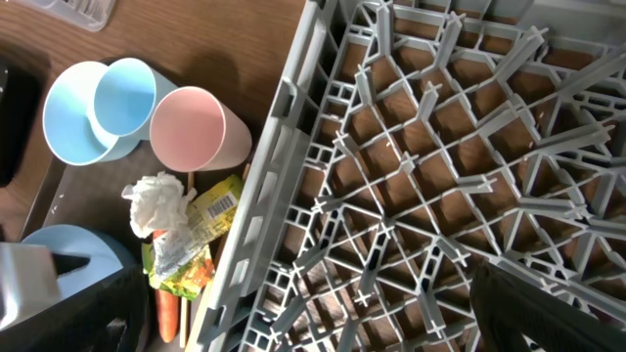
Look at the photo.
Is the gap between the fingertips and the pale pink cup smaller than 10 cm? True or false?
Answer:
false
